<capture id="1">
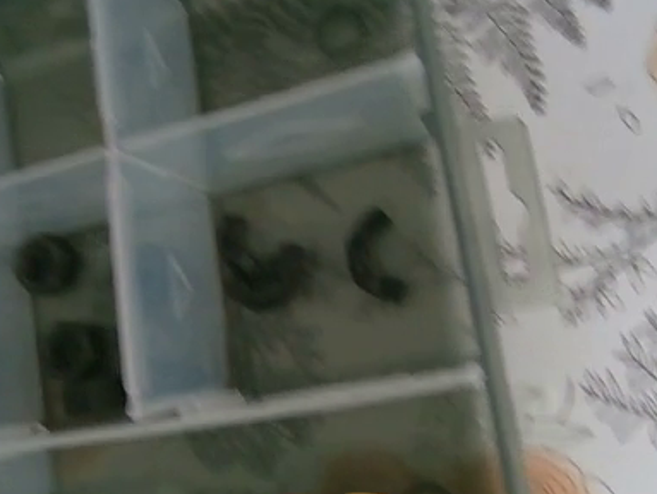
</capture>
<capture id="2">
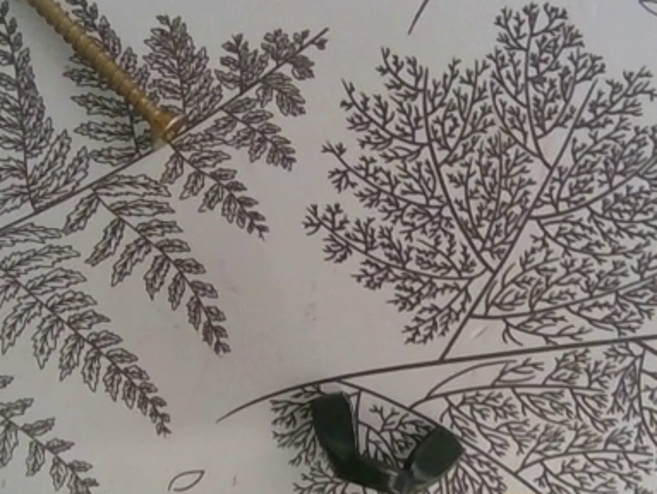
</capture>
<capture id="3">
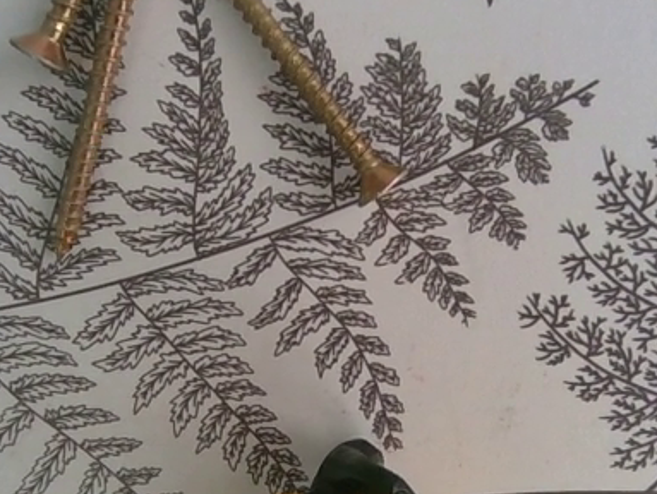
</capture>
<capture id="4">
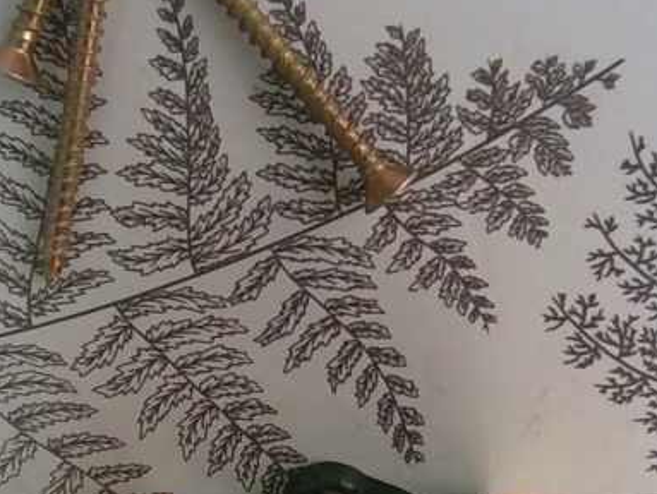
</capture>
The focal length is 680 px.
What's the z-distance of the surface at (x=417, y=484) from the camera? 3.6 in.
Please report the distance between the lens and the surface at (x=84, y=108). 3.0 in.
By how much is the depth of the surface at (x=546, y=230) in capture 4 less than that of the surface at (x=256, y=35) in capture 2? 1.1 in.
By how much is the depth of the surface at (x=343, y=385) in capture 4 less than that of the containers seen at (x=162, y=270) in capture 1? 3.3 in.
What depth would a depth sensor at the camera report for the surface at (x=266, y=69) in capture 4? 3.1 in.
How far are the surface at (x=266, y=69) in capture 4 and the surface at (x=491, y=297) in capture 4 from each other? 1.5 in.
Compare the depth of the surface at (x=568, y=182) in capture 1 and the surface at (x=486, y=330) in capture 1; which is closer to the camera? The surface at (x=486, y=330) in capture 1.
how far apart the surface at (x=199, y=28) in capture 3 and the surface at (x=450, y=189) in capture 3 1.5 in.
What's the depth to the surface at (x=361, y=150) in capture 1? 7.6 in.
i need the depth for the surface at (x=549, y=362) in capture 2 4.6 in.
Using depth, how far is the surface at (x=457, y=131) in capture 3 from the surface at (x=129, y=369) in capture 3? 2.2 in.
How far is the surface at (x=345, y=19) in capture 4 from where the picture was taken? 3.0 in.
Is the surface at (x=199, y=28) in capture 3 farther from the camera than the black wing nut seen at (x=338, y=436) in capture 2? No.
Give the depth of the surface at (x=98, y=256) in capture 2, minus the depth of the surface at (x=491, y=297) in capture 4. 1.1 in.
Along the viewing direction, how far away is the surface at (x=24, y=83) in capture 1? 9.3 in.
